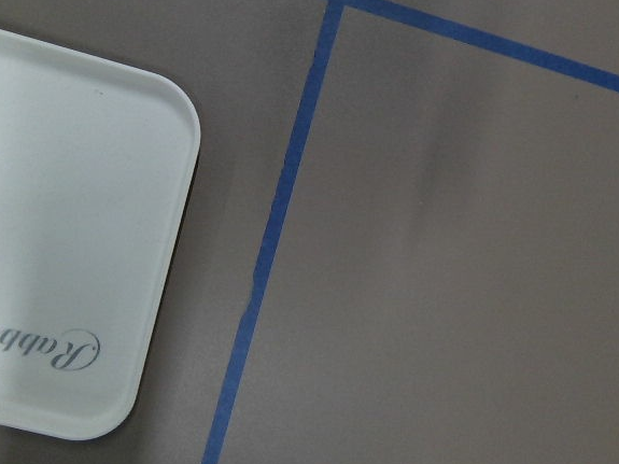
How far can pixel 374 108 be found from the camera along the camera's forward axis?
12.19 inches

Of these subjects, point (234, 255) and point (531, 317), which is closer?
point (234, 255)

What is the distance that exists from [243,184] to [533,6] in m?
0.212

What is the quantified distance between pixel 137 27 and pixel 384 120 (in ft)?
0.520

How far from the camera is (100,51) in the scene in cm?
29.2

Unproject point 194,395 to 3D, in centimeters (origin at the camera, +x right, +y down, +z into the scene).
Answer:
(-7.3, 10.4, 31.3)

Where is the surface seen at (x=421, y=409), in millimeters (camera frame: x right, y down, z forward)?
(74, 117, 328)

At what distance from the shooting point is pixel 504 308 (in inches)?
12.90

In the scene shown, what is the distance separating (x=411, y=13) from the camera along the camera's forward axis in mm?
307

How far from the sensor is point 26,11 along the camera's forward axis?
0.938 ft

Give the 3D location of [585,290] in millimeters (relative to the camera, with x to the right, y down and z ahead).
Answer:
(182, 39, 332)

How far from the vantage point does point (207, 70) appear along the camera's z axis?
0.298m

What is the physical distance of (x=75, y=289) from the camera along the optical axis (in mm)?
298

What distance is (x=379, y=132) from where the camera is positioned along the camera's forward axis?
1.020ft

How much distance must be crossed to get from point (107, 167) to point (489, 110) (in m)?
0.238

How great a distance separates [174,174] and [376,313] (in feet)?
0.503

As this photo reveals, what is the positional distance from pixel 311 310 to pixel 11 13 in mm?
251

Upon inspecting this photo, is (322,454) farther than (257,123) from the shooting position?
Yes

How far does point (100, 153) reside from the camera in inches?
11.55

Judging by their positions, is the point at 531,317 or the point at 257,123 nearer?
the point at 257,123

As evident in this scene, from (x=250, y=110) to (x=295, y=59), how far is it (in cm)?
4.1
